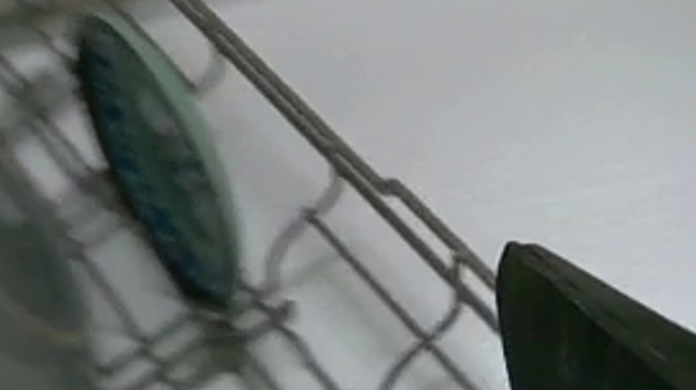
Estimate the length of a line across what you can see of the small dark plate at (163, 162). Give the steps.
True size ≈ 15.1 cm
Edge pixels: (99, 13), (223, 309)
Apparent size = √((223 - 99)² + (309 - 13)²) = 321 px
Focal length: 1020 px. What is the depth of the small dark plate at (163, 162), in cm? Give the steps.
Distance from the camera = focal length × true size / apparent size = 1020 × 15.1 / 321 = 48.0 cm
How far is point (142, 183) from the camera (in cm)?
49.0
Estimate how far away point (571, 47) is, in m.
0.56
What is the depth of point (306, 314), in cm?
49.2
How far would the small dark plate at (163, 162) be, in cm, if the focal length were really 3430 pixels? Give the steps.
Distance from the camera = focal length × true size / apparent size = 3430 × 15.1 / 321 = 161.3 cm
